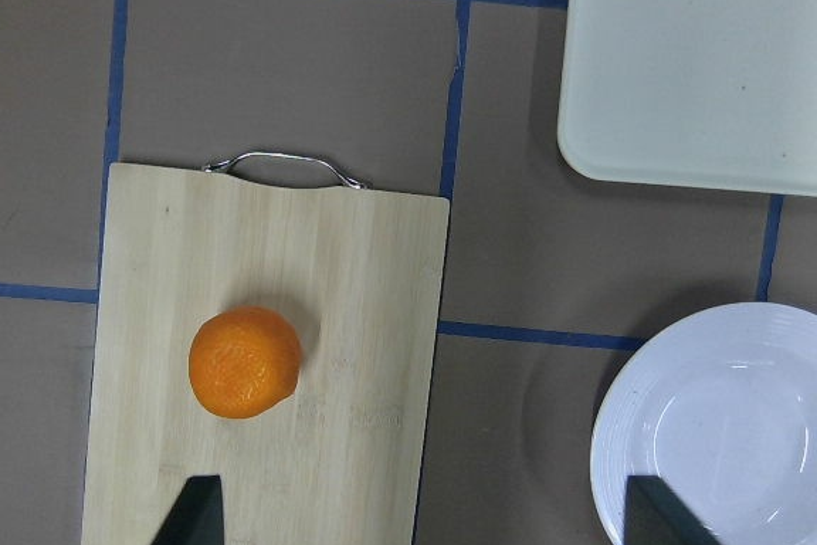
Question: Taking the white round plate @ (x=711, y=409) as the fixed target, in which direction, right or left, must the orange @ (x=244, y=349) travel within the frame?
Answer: Right

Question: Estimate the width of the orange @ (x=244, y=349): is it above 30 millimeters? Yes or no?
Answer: Yes

